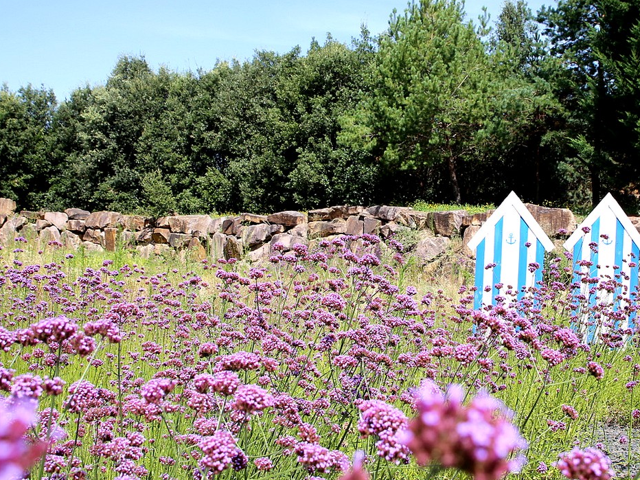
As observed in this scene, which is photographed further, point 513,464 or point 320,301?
point 320,301

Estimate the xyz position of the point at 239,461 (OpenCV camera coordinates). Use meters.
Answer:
(-0.21, 0.59, 1.56)

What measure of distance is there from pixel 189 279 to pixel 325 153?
18.4 metres

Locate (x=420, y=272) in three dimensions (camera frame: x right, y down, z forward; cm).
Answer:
(198, 63, 1137)

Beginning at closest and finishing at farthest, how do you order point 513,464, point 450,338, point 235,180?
point 513,464
point 450,338
point 235,180

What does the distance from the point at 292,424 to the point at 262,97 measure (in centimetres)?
2487

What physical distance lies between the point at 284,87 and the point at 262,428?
22.6 m

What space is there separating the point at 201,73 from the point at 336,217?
18.5 metres

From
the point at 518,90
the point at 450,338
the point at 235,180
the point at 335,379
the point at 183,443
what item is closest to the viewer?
the point at 183,443

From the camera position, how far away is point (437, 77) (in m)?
17.7

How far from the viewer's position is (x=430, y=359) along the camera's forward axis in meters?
2.99

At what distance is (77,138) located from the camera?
29.5 metres

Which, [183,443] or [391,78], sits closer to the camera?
[183,443]

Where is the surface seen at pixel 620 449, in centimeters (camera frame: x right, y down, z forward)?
(204, 142, 374)

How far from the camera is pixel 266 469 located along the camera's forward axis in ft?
6.70

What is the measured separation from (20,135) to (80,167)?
2.55 m

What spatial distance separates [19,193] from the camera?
26640 millimetres

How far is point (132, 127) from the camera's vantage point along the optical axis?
93.4ft

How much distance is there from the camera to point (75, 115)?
31045mm

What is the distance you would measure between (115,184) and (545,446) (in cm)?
2692

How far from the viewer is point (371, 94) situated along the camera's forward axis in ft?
76.3

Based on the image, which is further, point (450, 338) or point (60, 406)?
point (450, 338)

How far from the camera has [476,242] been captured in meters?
6.34
